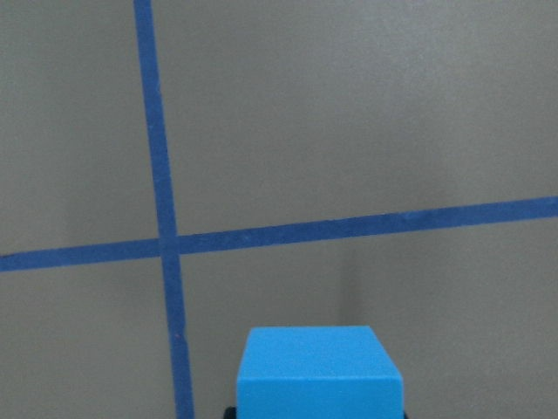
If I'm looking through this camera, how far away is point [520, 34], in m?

0.199

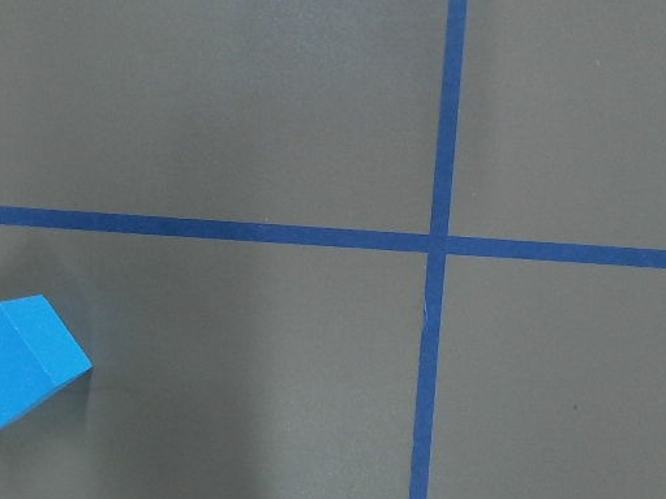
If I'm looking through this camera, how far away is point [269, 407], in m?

0.327

